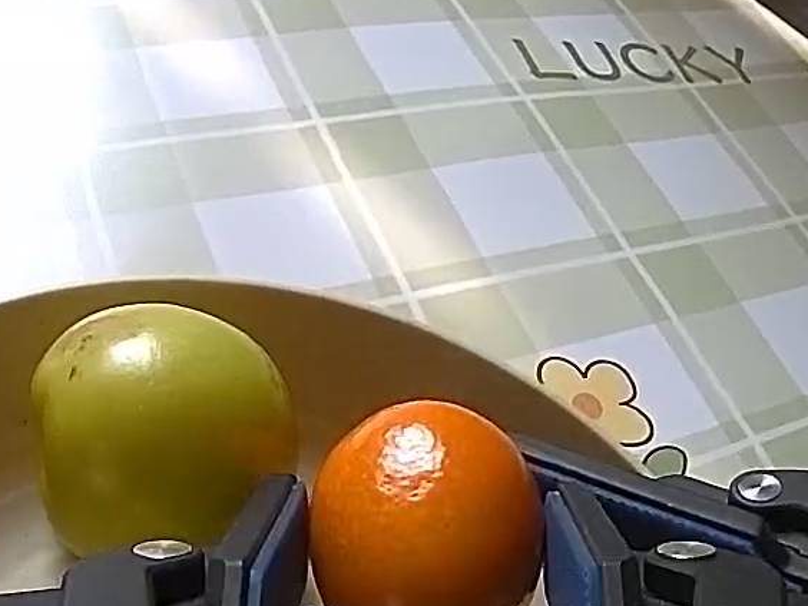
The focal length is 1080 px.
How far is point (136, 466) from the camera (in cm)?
16.3
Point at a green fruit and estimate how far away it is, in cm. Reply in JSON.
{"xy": [158, 410], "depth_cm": 16.3}
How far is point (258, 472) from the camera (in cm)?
17.0
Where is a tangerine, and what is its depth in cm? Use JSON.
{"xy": [421, 513], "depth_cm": 14.2}
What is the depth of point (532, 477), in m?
0.153
